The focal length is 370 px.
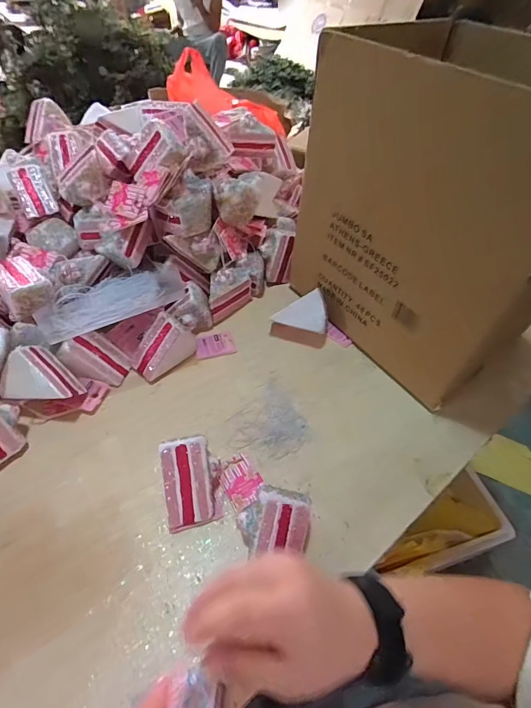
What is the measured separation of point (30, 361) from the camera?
0.453 meters

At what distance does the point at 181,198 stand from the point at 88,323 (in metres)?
0.220

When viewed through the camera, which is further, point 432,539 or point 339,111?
point 432,539

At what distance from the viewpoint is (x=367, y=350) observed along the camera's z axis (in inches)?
22.82

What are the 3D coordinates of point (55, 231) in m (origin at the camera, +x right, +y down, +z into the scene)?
(-0.333, -0.195, 0.592)

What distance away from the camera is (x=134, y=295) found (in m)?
0.511

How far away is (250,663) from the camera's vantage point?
0.729 feet

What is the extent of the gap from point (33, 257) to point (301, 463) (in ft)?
1.590

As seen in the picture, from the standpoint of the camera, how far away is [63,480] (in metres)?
0.429

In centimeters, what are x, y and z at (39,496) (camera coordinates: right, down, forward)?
(-25.4, 16.0, 41.8)

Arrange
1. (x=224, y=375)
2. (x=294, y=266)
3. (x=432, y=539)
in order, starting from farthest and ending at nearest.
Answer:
(x=432, y=539) → (x=294, y=266) → (x=224, y=375)

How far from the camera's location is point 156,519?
1.330 ft

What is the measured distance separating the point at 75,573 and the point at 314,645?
0.894 feet

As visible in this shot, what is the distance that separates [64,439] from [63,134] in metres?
0.504

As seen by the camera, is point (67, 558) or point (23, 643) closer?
point (23, 643)

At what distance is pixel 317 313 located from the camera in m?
0.562

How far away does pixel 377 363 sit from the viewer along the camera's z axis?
22.65 inches

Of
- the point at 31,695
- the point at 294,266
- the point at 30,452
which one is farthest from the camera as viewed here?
the point at 294,266

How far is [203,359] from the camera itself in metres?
0.556

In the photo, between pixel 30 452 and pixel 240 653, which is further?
pixel 30 452

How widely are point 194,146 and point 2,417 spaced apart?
45.5 cm

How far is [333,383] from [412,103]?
348mm

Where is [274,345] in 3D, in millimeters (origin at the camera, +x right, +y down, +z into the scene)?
(14, -13, 582)
